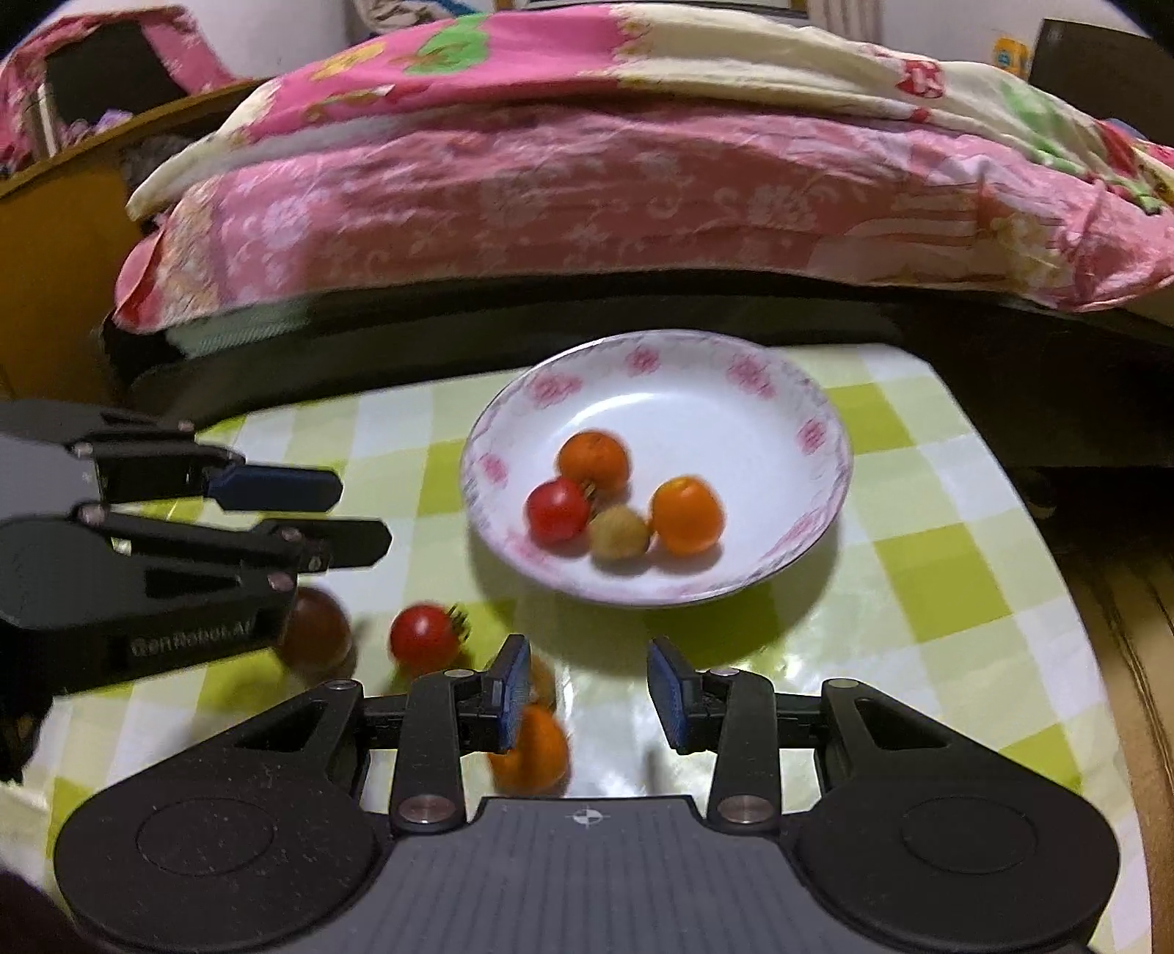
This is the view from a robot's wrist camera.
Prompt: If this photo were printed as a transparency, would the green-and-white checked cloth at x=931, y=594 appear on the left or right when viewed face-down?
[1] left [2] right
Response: 1

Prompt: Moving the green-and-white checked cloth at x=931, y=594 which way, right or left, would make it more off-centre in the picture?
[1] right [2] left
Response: 1

